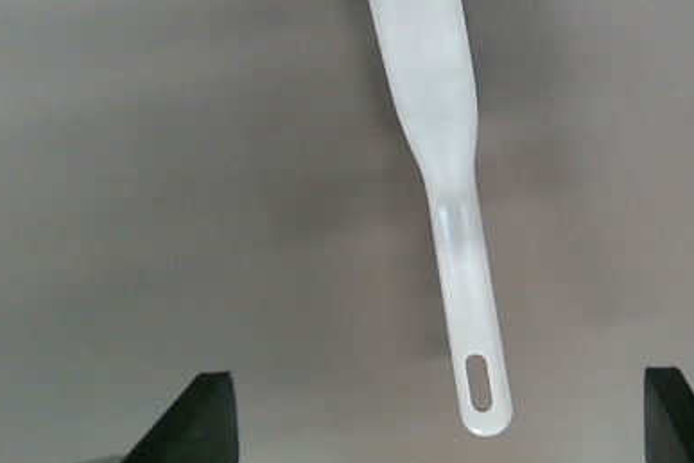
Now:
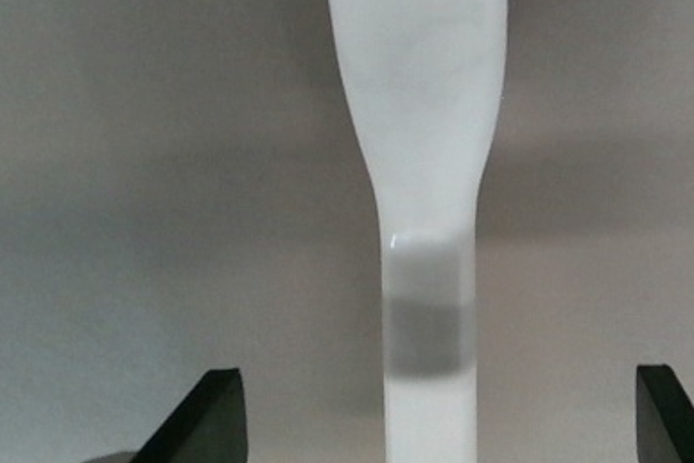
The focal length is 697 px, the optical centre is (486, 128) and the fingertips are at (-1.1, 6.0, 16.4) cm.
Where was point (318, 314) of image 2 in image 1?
[397, 284]
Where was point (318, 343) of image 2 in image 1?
[400, 305]
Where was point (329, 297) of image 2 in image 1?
[403, 270]
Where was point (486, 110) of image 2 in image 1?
[471, 119]
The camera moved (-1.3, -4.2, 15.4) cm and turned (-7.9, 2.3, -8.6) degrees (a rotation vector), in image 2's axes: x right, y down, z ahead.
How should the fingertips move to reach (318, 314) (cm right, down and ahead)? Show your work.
Same point in image 1: (397, 284)
Lens distortion: small
With the camera's turn undone = (397, 284) rotated by (7.9, -2.3, 8.6) degrees = (356, 170)
Disparity in y = 170 - 314 = -144 px
Pixels from centre = 170 - 128 = 42 px
Depth = (focal length × move down - pixels from centre × move ahead) / disparity = (697 × (-4.2) - 42 × 15.4) / (-144) = (-2927.4 - 646.8) / (-144) = -3574.2 / (-144) = 24.8 cm
Right of the camera = (x - centre x) × depth / focal length = (318 - 486) × 24.8 / 697 = -6.0 cm
Down from the camera = (y - centre y) × depth / focal length = (314 - 128) × 24.8 / 697 = 6.6 cm
From the fingertips = (right, down, depth) - fingertips = (-6.0, 6.6, 24.8) - (-1.1, 6.0, 16.4) = (-4.9, 0.6, 8.4) cm
Between the fingers? no
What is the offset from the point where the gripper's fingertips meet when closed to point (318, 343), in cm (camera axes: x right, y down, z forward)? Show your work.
Same point in image 1: (400, 305)
Lens distortion: small
With the camera's turn undone = (400, 305) rotated by (7.9, -2.3, 8.6) degrees = (356, 190)
Disparity in y = 190 - 343 = -153 px
Pixels from centre = 190 - 128 = 62 px
Depth = (focal length × move down - pixels from centre × move ahead) / disparity = (697 × (-4.2) - 62 × 15.4) / (-153) = (-2927.4 - 954.8) / (-153) = -3882.2 / (-153) = 25.4 cm
Right of the camera = (x - centre x) × depth / focal length = (318 - 486) × 25.4 / 697 = -6.1 cm
Down from the camera = (y - centre y) × depth / focal length = (343 - 128) × 25.4 / 697 = 7.8 cm
From the fingertips = (right, down, depth) - fingertips = (-6.1, 7.8, 25.4) - (-1.1, 6.0, 16.4) = (-5.0, 1.8, 9.0) cm
Between the fingers? no
